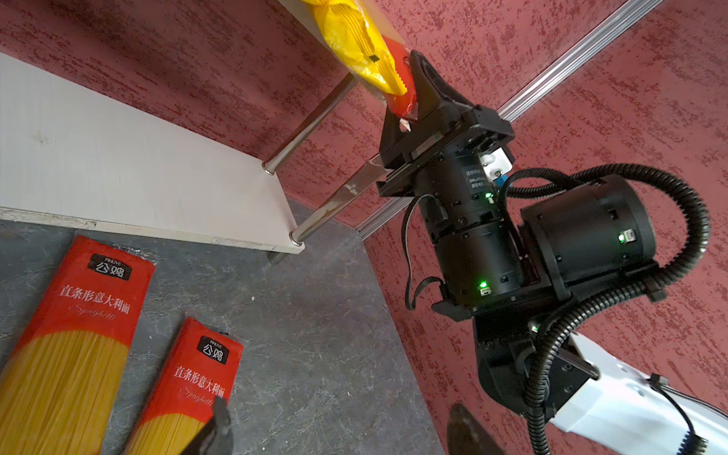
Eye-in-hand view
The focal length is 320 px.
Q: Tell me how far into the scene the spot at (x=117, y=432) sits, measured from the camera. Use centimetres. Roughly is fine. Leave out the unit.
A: 28
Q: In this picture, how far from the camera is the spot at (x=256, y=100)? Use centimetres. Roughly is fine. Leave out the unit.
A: 60
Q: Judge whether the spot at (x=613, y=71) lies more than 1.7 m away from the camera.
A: no
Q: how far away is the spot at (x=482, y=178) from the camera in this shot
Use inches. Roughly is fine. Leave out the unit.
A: 9
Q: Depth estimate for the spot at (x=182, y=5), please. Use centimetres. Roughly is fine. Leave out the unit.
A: 45
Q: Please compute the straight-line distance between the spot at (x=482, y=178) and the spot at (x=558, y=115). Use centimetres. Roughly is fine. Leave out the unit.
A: 73
